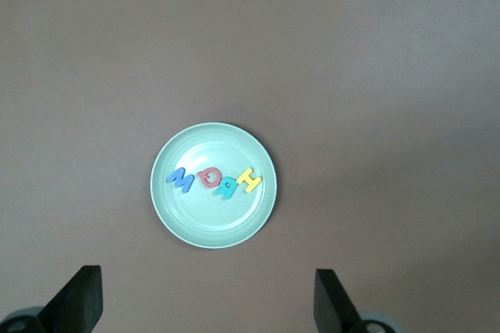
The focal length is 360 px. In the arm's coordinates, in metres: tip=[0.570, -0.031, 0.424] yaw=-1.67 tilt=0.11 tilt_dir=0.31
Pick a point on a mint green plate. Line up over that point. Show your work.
Mint green plate: at (205, 216)
Spot straight below the gripper: (238, 192)
Gap right in the image ~ -0.054 m
Gap up in the image ~ -0.040 m
Image right, in the arm's axes = (cos(yaw), sin(yaw)) = (cos(-1.67), sin(-1.67)) = (-0.099, -0.995)
Image up, in the arm's axes = (-sin(yaw), cos(yaw)) = (0.995, -0.099)
Move = gap right * image right + gap up * image up = -0.054 * (-0.099, -0.995) + (-0.040) * (0.995, -0.099) = (-0.034, 0.058) m
Target = tip + move = (0.570, -0.031) + (-0.034, 0.058) = (0.536, 0.027) m
Distance to move = sqrt((-0.034)**2 + 0.058**2) = 0.067 m
Lined up before the move (within 0.02 m)? 0.067 >= 0.02, so no
